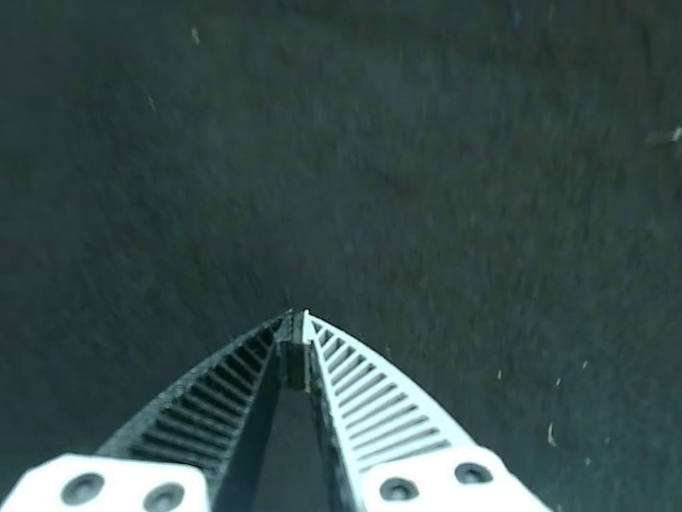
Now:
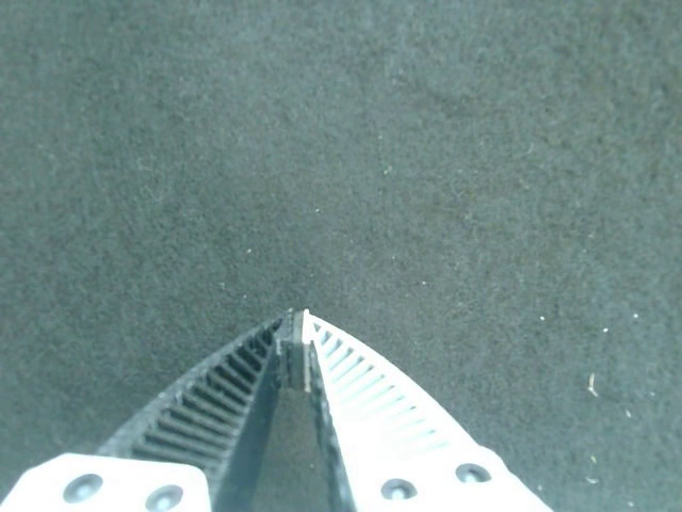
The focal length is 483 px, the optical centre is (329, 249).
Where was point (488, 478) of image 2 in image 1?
on the gripper
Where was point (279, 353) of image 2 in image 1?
moved
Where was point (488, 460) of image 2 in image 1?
on the gripper
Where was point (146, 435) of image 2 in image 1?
on the gripper
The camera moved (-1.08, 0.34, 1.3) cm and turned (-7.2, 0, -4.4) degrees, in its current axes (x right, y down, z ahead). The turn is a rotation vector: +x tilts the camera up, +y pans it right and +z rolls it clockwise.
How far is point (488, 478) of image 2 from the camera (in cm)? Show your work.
Match in image 1: it moves with the camera, so can't triangulate
Estimated depth ≈ 7.6 cm
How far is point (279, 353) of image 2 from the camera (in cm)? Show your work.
Match in image 1: it moved, so can't triangulate
Estimated depth ≈ 12.1 cm
